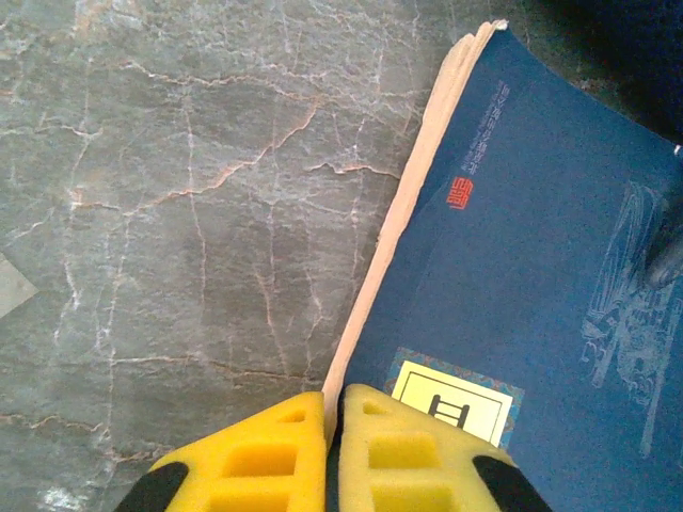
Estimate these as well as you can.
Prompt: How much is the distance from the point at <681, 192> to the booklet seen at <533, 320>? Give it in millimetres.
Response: 58 millimetres

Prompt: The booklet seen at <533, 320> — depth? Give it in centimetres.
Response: 10.6 centimetres

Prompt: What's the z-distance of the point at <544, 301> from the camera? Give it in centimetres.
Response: 10.7 centimetres

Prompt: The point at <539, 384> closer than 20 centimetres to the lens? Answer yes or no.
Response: yes

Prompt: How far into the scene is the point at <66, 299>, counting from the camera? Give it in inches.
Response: 3.6 inches

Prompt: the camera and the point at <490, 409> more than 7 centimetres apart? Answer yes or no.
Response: yes

